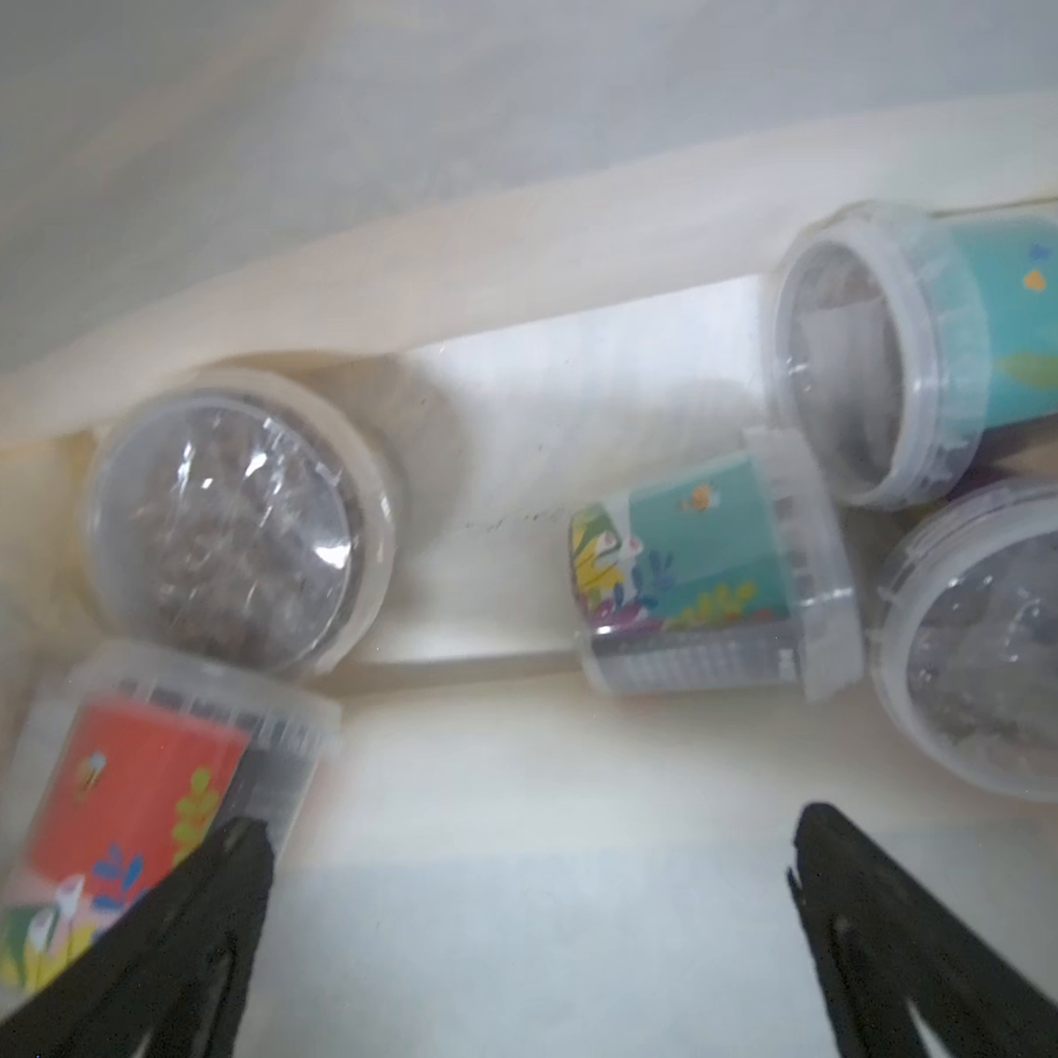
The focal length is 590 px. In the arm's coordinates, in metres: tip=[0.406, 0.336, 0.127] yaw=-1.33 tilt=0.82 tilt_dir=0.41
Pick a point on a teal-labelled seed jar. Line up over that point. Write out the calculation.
Teal-labelled seed jar: at (967, 336)
Going straight down, the gripper lands at: (595, 796)
Error right in the picture ≈ 0.095 m
Error up in the picture ≈ 0.099 m
Picture right, in the arm's axes = (cos(yaw), sin(yaw)) = (cos(-1.33), sin(-1.33)) = (0.238, -0.971)
Picture up, in the arm's axes = (-sin(yaw), cos(yaw)) = (0.971, 0.238)
Move = error right × picture right + error up × picture up = 0.095 × (0.238, -0.971) + 0.099 × (0.971, 0.238) = (0.119, -0.069) m
New position = tip + move = (0.406, 0.336) + (0.119, -0.069) = (0.525, 0.267) m
Distance to move = √(0.119² + (-0.069)²) = 0.138 m
Lined up before the move (within 0.02 m)? 0.138 ≥ 0.02, so no
